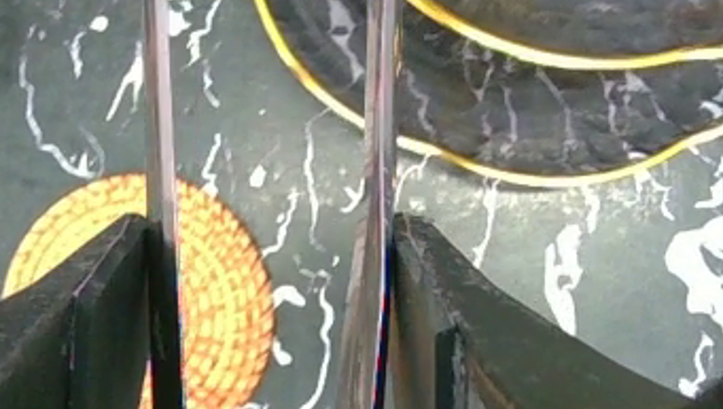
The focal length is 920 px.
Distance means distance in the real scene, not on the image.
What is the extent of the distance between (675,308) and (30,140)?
26.0cm

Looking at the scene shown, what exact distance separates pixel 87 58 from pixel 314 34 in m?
0.094

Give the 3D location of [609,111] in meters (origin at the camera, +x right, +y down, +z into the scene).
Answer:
(0.095, -0.036, 0.356)

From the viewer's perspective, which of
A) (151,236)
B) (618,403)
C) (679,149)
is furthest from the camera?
(679,149)

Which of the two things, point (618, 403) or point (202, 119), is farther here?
point (202, 119)

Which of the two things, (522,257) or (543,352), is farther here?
(522,257)

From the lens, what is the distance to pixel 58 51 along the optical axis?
365mm

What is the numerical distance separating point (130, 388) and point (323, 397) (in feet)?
0.787

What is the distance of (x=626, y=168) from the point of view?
1.164 feet

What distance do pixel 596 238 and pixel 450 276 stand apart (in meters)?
0.259

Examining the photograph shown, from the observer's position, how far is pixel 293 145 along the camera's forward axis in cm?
36.2

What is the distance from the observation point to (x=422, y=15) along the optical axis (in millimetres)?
349

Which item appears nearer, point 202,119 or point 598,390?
point 598,390

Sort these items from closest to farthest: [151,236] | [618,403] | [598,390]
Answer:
[618,403], [598,390], [151,236]

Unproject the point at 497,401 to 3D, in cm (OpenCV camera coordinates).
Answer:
(1.0, 1.5, 7.3)

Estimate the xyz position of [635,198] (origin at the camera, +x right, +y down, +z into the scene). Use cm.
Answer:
(10.4, -0.3, 35.9)

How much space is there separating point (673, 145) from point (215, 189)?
0.575ft

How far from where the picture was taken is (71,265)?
0.116 meters

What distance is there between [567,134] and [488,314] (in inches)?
10.52

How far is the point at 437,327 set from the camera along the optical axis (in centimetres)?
9.7

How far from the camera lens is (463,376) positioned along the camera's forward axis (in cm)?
8.4

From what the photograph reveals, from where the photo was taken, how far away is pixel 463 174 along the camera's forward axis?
1.181 feet

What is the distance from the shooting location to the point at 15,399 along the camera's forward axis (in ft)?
0.258
